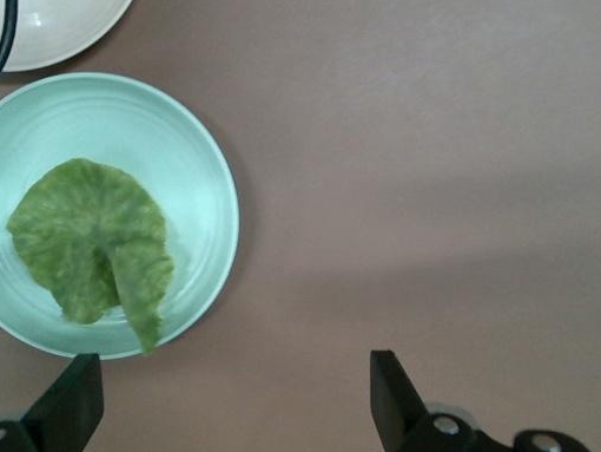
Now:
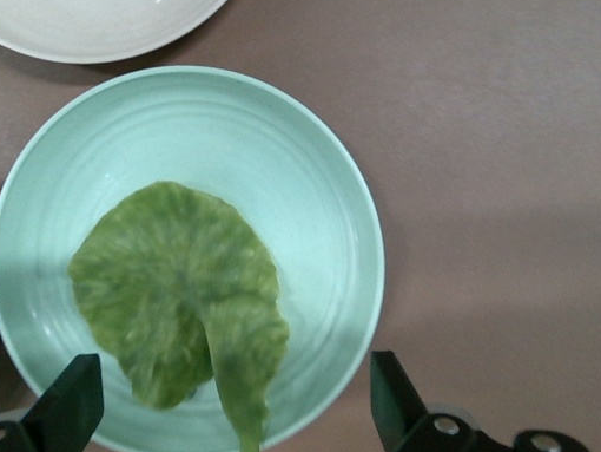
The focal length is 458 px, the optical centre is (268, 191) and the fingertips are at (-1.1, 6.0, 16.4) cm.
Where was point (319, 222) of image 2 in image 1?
[196, 186]
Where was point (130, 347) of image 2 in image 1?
[60, 282]
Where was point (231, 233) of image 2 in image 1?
[131, 194]
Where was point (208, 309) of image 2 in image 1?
[114, 250]
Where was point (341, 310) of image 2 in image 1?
[212, 248]
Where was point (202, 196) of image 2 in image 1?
[106, 168]
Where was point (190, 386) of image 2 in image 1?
[106, 307]
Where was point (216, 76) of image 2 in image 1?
[110, 80]
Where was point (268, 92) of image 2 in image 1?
[150, 92]
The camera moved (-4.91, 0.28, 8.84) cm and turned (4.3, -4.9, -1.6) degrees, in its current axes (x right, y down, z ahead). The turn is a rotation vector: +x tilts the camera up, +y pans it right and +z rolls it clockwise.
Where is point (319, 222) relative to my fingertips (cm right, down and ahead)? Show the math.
Same point in image 1: (196, 186)
Lens distortion: small
Corrected for the turn = (196, 186) rotated by (-4.3, 4.9, 1.6) degrees = (235, 219)
Parallax in x = 235 - 319 = -84 px
Pixels from centre = 235 - 268 = -33 px
Depth = (focal length * move right - pixels from centre * move ahead) / parallax = (458 * (-4.91) - (-33) * 8.84) / (-84) = (-2248.78 - (-291.72)) / (-84) = -1957.06 / (-84) = 23.3 cm
Right of the camera = (x - centre x) * depth / focal length = (319 - 268) * 23.3 / 458 = 2.6 cm
Down from the camera = (y - centre y) * depth / focal length = (222 - 191) * 23.3 / 458 = 1.6 cm
Offset = (right, down, depth) - fingertips = (2.6, 1.6, 23.3) - (-1.1, 6.0, 16.4) = (3.7, -4.4, 6.9) cm
Between the fingers? no
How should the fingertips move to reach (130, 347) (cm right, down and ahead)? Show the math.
Same point in image 1: (60, 282)
Lens distortion: small
Corrected for the turn = (60, 282) rotated by (-4.3, 4.9, 1.6) degrees = (100, 309)
Parallax in y = 309 - 347 = -38 px
Pixels from centre = 309 - 191 = 118 px
Depth = (focal length * move down - pixels from centre * move ahead) / parallax = (458 * 0.28 - 118 * 8.84) / (-38) = (128.24 - 1043.12) / (-38) = -914.88 / (-38) = 24.1 cm
Right of the camera = (x - centre x) * depth / focal length = (130 - 268) * 24.1 / 458 = -7.3 cm
Down from the camera = (y - centre y) * depth / focal length = (347 - 191) * 24.1 / 458 = 8.2 cm
Offset = (right, down, depth) - fingertips = (-7.3, 8.2, 24.1) - (-1.1, 6.0, 16.4) = (-6.2, 2.2, 7.7) cm
Between the fingers? no
